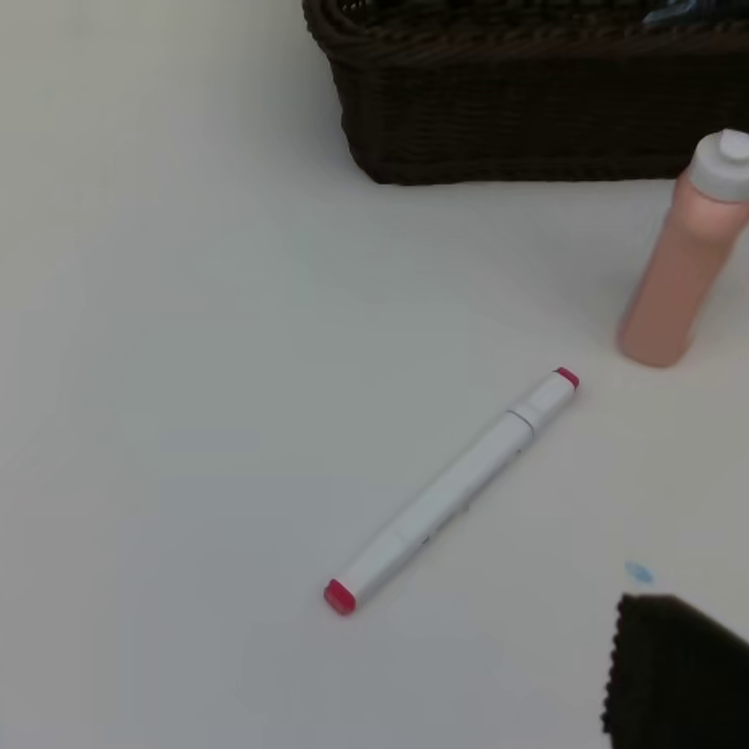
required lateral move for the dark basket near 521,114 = right
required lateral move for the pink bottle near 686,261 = right
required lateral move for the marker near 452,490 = right
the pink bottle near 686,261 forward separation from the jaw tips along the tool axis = 264 mm
